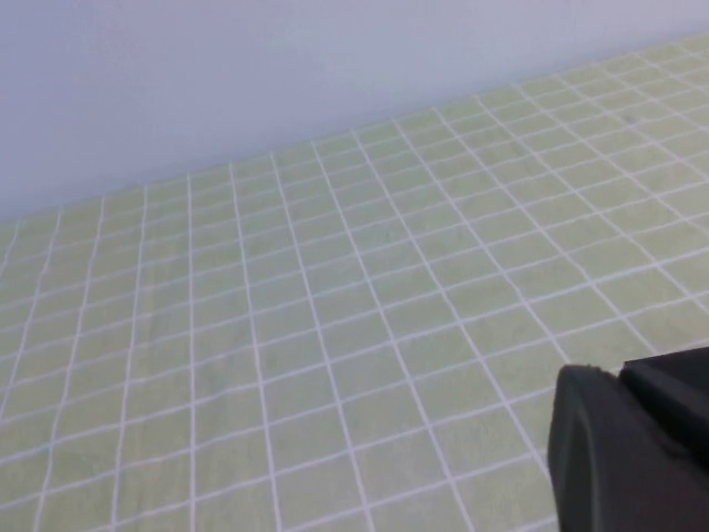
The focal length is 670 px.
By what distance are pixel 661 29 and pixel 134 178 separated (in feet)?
2.054

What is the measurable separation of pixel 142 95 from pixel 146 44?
54mm

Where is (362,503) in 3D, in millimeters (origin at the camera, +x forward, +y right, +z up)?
(363, 7, -123)

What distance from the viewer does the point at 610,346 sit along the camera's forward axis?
1.363ft

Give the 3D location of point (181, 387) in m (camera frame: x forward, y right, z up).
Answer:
(0.474, -0.119, -0.079)

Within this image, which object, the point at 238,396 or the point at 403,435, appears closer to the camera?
the point at 403,435

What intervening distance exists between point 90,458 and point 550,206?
0.394 m

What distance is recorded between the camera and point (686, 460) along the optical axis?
0.080m

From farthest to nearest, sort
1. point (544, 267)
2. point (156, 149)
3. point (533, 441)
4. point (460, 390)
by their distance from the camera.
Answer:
point (156, 149) > point (544, 267) > point (460, 390) > point (533, 441)

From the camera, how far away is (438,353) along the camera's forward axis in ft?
1.456

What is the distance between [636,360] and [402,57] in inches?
18.25

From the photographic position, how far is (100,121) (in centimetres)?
71.6

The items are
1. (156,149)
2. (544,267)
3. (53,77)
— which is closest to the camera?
(544,267)

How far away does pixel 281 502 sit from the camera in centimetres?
37.5

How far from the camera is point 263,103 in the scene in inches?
29.15

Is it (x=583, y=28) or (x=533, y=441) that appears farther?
(x=583, y=28)

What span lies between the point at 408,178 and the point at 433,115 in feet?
0.456

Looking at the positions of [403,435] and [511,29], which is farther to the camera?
[511,29]

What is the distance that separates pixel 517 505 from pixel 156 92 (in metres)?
0.562

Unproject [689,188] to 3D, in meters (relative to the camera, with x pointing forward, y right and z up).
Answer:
(0.531, 0.267, 0.068)

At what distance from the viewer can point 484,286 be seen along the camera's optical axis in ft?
1.607

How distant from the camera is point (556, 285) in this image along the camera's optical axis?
0.472 meters

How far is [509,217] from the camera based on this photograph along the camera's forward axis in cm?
55.5
